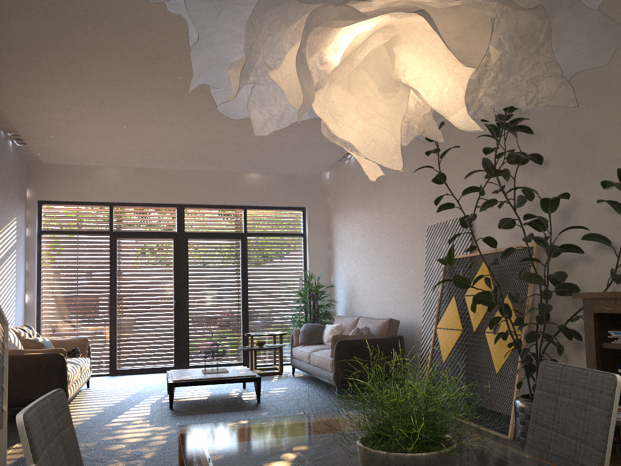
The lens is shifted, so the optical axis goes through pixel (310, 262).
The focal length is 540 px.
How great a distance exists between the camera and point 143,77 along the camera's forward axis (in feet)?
17.6

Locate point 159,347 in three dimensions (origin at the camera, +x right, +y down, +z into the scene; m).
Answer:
(-2.59, 1.47, 9.23)

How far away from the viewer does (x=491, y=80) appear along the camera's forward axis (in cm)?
141

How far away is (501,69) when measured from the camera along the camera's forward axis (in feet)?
4.51

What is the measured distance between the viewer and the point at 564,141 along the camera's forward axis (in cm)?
430

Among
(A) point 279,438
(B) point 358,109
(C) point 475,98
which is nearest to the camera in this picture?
(B) point 358,109

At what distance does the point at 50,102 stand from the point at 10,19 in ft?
5.90

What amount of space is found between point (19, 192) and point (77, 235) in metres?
1.16

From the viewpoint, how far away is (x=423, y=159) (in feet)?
21.5

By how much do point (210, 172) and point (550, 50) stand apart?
8686mm

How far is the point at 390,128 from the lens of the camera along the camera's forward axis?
45.5 inches

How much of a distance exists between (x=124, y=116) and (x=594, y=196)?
16.9 ft

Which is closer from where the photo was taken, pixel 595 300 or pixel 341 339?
pixel 595 300

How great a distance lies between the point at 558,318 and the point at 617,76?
6.15ft

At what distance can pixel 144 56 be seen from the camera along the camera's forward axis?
491 centimetres

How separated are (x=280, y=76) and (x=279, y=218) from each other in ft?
28.8

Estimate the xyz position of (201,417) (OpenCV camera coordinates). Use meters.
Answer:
(-1.11, 1.58, 5.47)

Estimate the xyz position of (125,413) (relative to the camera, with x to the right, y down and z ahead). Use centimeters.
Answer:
(-200, 163, 579)

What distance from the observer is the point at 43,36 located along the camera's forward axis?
4.50 meters

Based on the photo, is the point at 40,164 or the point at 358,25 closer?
the point at 358,25

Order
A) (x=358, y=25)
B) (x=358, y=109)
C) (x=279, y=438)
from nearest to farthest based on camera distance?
(x=358, y=109) → (x=358, y=25) → (x=279, y=438)

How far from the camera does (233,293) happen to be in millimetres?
9642

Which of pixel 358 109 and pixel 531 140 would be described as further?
pixel 531 140
